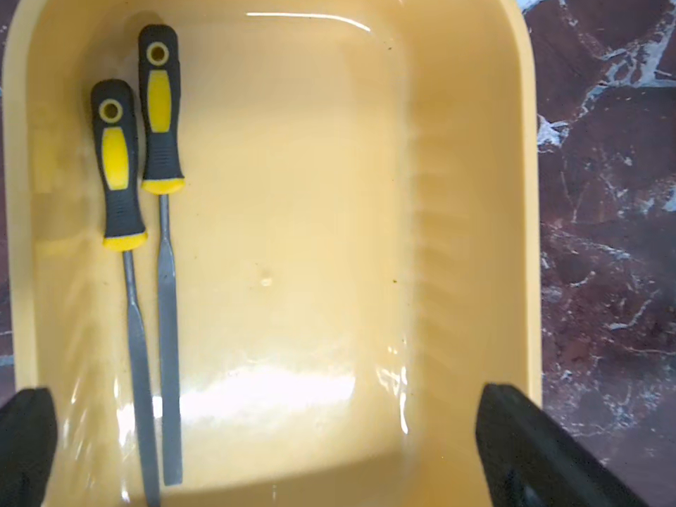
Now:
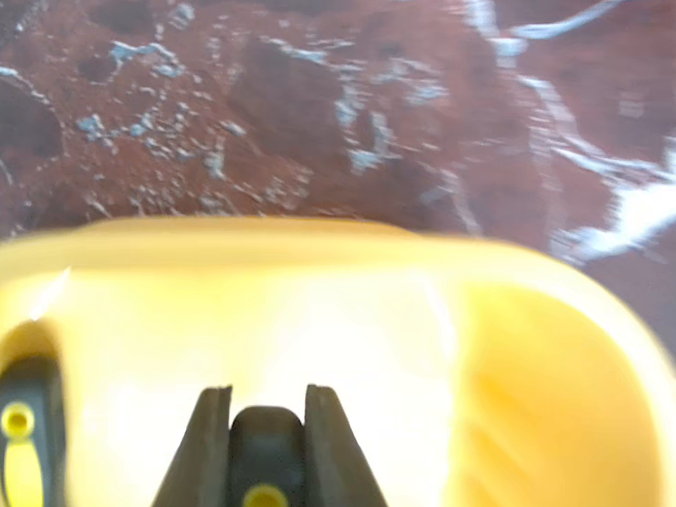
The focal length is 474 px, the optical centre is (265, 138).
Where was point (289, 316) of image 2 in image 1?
[288, 69]
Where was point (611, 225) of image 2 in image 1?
hidden
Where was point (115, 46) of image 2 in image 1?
out of view
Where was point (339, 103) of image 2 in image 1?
out of view
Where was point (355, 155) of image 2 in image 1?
out of view
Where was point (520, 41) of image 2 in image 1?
out of view
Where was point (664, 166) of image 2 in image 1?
out of view
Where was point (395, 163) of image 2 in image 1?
out of view
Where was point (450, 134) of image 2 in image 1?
out of view
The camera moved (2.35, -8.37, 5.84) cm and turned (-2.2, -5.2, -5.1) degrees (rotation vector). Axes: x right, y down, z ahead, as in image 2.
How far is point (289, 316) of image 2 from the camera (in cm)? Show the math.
Same point in image 1: (288, 69)
Lens distortion: small, but non-square pixels can throw off triangulation
Estimated depth ≈ 14.3 cm
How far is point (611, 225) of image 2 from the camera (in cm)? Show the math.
Same point in image 1: hidden, so can't triangulate
Estimated depth ≈ 15.9 cm
